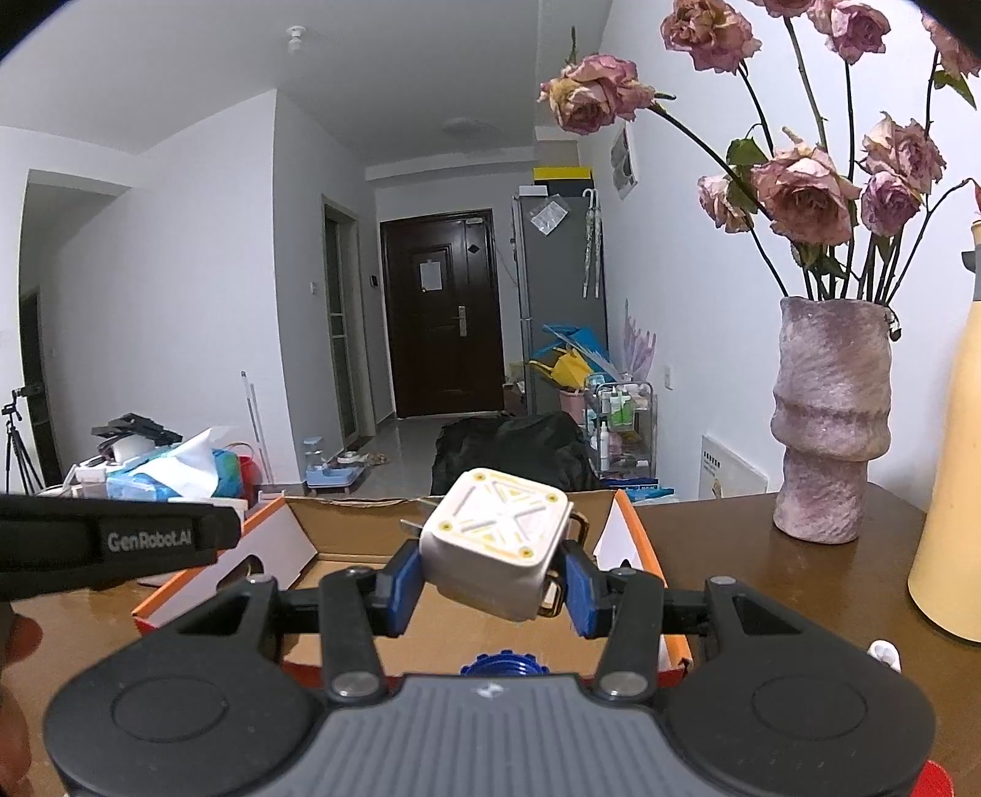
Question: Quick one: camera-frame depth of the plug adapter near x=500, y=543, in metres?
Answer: 0.128 m

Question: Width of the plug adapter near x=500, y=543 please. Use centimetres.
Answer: 3.8 cm

